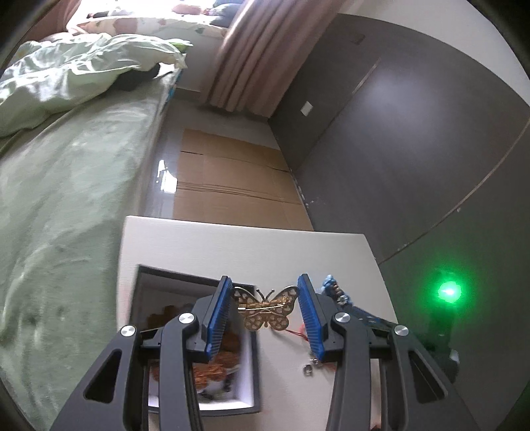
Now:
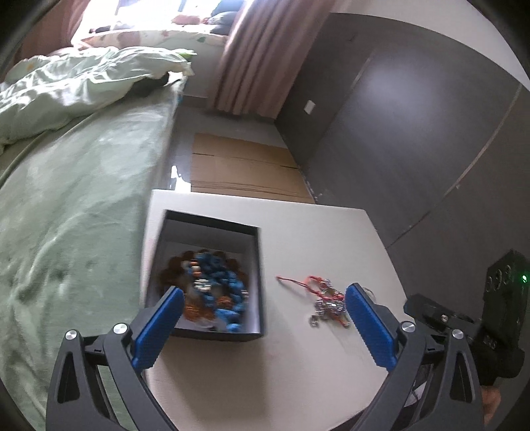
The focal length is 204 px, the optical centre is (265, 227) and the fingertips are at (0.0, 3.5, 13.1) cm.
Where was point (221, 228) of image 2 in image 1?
[203, 284]
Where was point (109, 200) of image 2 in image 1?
[77, 229]
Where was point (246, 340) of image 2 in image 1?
[241, 413]
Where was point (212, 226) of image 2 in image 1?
[192, 281]
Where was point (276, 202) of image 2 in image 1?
[267, 230]
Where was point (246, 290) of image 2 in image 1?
[240, 357]
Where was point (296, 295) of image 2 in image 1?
[290, 345]
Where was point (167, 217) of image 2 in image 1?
[140, 271]
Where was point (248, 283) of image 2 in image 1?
[241, 349]
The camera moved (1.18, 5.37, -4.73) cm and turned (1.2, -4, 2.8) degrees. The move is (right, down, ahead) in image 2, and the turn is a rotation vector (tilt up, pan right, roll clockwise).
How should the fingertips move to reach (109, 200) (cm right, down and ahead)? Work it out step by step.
Match in image 1: (77, 229)
Lens distortion: too large to triangulate
Depth by eye ≈ 22.5 cm
Right of the camera ≈ -22.1 cm
Down from the camera ≈ -3.8 cm
From the fingertips = (right, down, depth) - fingertips = (-22.1, -3.8, 22.5) - (0.0, 3.5, 13.1) = (-22.1, -7.3, 9.4) cm
Between the fingers? no
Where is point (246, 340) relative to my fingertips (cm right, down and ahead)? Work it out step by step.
Match in image 1: (241, 413)
Lens distortion: too large to triangulate
Depth by eye ≈ 18.1 cm
Right of the camera ≈ -1.8 cm
Down from the camera ≈ 11.3 cm
From the fingertips = (right, down, depth) - fingertips = (-1.8, 11.3, 18.1) - (0.0, 3.5, 13.1) = (-1.8, 7.8, 5.0) cm
Between the fingers? no
